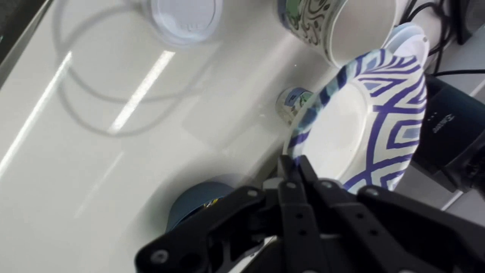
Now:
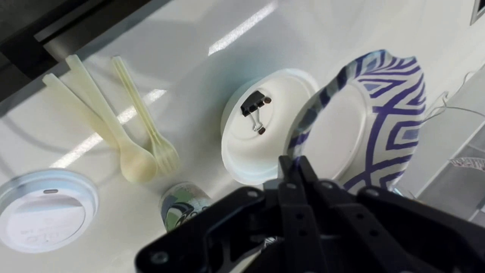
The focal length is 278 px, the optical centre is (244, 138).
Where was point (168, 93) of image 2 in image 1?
out of view
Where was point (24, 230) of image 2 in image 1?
[171, 20]
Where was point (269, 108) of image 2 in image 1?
out of view
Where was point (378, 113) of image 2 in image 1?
moved
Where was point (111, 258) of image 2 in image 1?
[239, 72]
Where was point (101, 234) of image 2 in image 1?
[228, 43]
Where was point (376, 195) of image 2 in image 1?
on the gripper
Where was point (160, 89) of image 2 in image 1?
out of view
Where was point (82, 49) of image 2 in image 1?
out of view
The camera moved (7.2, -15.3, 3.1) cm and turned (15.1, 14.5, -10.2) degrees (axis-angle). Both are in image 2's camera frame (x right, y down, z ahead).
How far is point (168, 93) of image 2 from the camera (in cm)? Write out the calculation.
Match in image 1: out of view, so can't triangulate
Depth by eye ≈ 30.1 cm
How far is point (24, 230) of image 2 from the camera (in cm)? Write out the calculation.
Match in image 1: (171, 20)
Lens distortion: small
Without the rotation = (171, 20) rotated by (-15.1, -14.5, 10.2) degrees = (115, 76)
Disparity in y = 76 − 230 = -154 px
Pixels from centre = 76 − 138 = -62 px
Depth = (focal length × move down − pixels from centre × move ahead) / disparity = (278 × (-15.3) − (-62) × 3.1) / (-154) = (-4253.4 − (-192.2)) / (-154) = -4061.2 / (-154) = 26.4 cm
